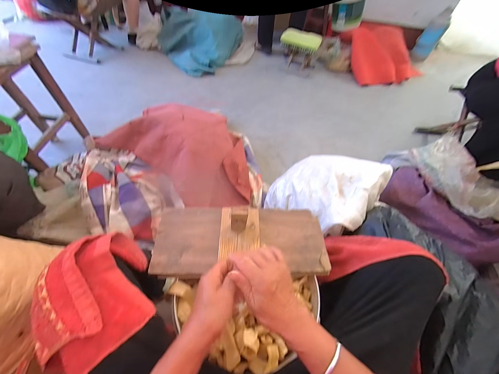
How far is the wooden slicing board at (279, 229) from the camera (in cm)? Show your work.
Opposite edges: (153, 243), (324, 243)
Physical size ≈ 39.2 cm
Size in pixels = 324 − 153 = 171 px
Focal length ≈ 220 px
Distance = focal length × physical size ÷ size in pixels = 220 × 39.2 ÷ 171 = 50.4 cm
